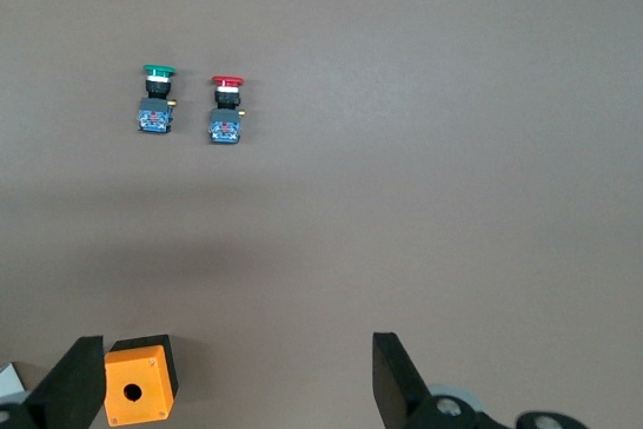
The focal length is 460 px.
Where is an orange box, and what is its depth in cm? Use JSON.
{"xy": [139, 365], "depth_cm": 53.3}
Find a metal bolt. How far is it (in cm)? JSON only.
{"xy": [547, 424], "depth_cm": 9.4}
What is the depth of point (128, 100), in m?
0.562
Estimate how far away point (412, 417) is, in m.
0.104
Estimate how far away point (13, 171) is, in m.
0.573
